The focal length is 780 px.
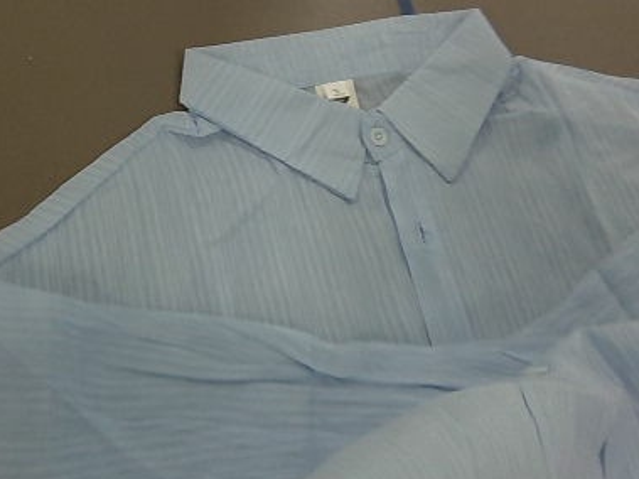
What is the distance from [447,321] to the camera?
459 mm

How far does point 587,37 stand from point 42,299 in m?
0.405

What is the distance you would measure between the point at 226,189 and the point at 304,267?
6.5cm

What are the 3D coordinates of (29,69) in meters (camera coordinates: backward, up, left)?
(-0.458, 0.103, 0.176)

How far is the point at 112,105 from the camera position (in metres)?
0.464

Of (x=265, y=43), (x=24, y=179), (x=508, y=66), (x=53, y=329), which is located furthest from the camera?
(x=508, y=66)

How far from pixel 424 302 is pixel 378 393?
0.060m

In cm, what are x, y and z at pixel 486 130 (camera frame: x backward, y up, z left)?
(-51.3, 7.0, -10.6)

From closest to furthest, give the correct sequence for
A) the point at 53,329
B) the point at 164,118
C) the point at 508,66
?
the point at 53,329
the point at 164,118
the point at 508,66

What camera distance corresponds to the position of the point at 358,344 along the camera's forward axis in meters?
0.443

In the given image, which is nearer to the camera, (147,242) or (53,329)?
(53,329)

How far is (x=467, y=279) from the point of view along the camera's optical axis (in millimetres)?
469

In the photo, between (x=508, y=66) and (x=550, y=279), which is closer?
(x=550, y=279)

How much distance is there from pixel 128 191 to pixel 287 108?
113mm

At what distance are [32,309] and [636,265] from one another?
355mm

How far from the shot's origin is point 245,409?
0.418 metres

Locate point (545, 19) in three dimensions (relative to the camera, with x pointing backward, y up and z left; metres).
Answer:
(-0.559, 0.154, -0.157)

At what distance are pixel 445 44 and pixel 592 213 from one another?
14.4 cm

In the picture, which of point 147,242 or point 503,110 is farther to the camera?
point 503,110

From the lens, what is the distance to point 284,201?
0.464 m

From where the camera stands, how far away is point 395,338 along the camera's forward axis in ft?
1.475

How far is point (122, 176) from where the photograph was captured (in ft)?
1.471

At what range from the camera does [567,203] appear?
50.3 centimetres
